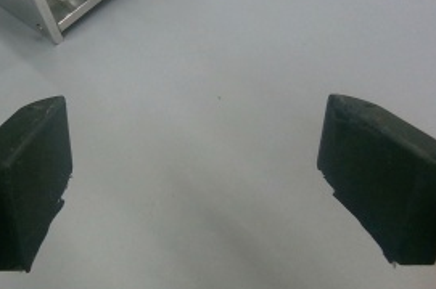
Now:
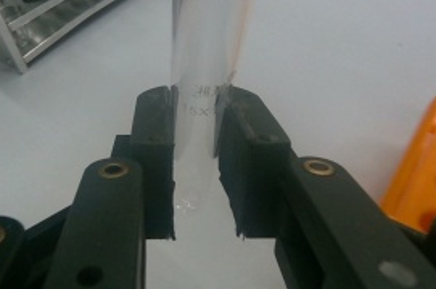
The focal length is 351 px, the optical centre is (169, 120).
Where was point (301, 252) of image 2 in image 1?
on the gripper
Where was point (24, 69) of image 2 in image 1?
[59, 39]
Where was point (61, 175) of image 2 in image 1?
[108, 182]
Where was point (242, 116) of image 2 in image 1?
on the gripper
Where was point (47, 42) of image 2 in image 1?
[85, 6]
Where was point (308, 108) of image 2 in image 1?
[424, 110]
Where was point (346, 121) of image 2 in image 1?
out of view
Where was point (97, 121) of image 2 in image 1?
[150, 111]
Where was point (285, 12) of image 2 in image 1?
out of view
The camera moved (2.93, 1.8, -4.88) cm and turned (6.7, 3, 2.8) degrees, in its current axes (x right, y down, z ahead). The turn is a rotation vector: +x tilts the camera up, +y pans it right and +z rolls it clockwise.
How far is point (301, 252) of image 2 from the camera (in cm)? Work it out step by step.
In image 1: it moves with the camera, so can't triangulate
Depth ≈ 6.8 cm
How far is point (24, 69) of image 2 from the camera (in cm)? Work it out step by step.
In image 1: (59, 39)
Lens distortion: small
With the camera's turn undone = (59, 39) rotated by (-6.7, -3, -2.8) degrees = (38, 86)
Parallax in y = 86 - 69 = 17 px
Pixels from centre = 86 - 120 = -34 px
Depth = (focal length · move down - pixels from centre · move ahead) / parallax = (351 · 1.8 - (-34) · (-4.88)) / 17 = (631.8 - 165.92) / 17 = 465.88 / 17 = 27.4 cm
